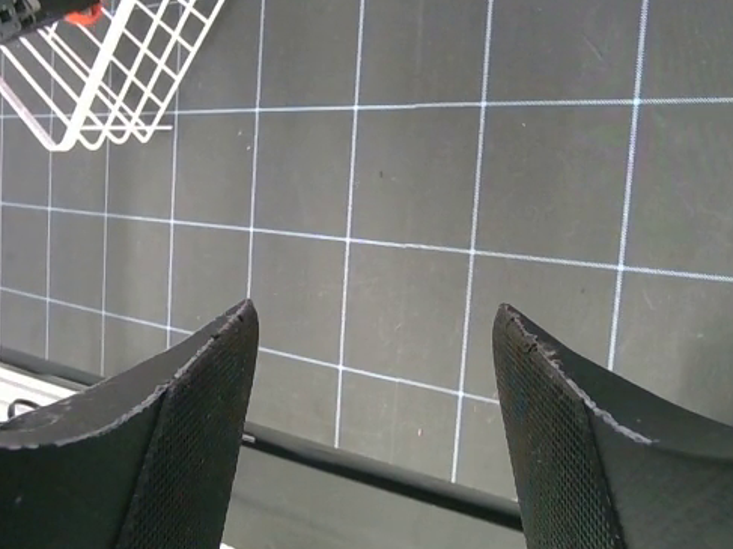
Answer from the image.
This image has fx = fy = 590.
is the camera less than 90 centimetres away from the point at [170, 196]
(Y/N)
Y.

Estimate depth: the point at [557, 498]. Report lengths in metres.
0.097 metres.

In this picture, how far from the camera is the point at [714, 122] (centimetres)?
34.8 centimetres.

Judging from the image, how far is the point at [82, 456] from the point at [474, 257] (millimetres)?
387 millimetres.

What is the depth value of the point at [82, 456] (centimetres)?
6.6 centimetres.

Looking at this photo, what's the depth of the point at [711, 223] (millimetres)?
354 millimetres.

